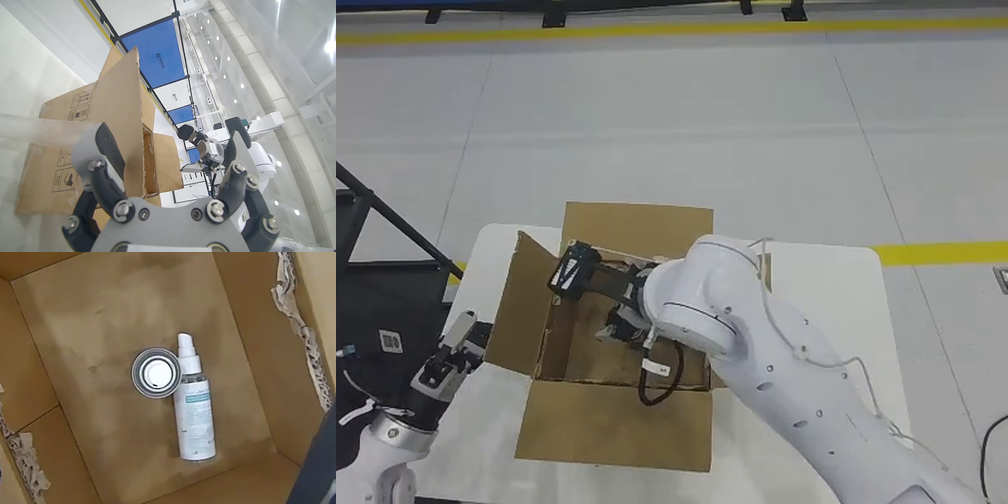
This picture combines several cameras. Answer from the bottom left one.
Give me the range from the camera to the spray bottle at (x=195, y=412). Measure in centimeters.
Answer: 36.3 cm
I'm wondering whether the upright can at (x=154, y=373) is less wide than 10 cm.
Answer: yes
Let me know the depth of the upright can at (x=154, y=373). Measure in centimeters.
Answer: 36.0 cm
